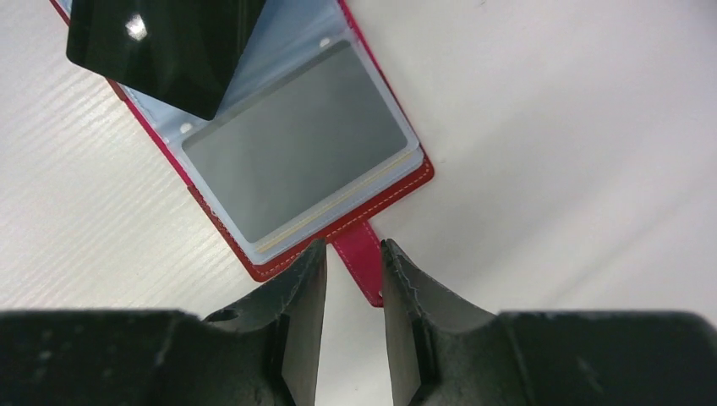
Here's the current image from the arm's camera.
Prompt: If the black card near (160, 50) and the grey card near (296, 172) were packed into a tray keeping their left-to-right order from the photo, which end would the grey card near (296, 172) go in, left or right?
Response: right

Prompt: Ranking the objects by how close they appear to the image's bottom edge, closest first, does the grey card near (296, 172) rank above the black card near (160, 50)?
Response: yes

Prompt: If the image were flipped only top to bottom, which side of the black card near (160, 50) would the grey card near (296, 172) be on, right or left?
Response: right

